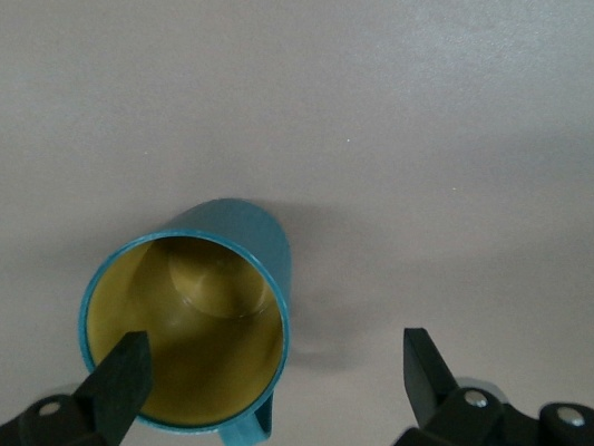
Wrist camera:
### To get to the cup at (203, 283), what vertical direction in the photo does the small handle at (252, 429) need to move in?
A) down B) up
B)

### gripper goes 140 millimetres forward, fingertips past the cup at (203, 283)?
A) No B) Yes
B)

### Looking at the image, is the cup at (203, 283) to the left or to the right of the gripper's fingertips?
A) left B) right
A)

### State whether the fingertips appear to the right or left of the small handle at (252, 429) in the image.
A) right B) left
A)

